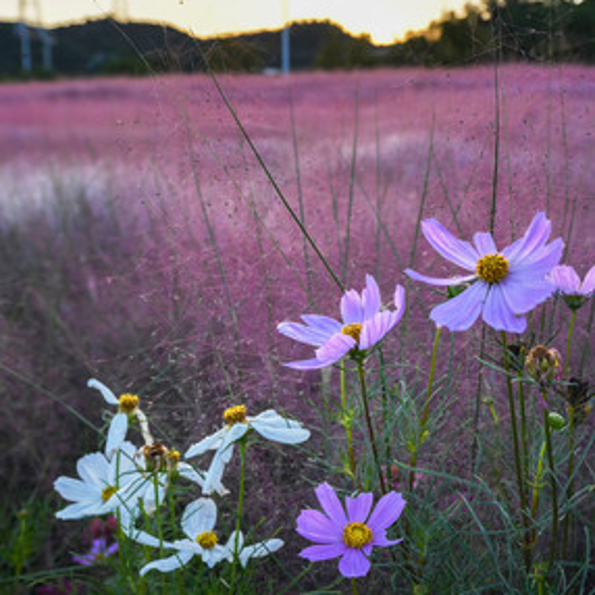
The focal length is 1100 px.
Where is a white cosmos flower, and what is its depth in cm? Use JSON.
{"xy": [202, 541], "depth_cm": 57.7}
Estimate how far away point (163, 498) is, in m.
0.584
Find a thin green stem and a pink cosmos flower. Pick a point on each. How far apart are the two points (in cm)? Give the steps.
Thin green stem: pixel (516, 450), depth ~ 52.7 cm
Pink cosmos flower: pixel (494, 275), depth ~ 49.4 cm
Offset across the image ~ 8.4 cm
Depth offset = 52.7 - 49.4 = 3.3 cm
Distance = sqrt(offset across the image**2 + depth offset**2) = sqrt(8.4**2 + 3.3**2) = 9.0 cm
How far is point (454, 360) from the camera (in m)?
0.740
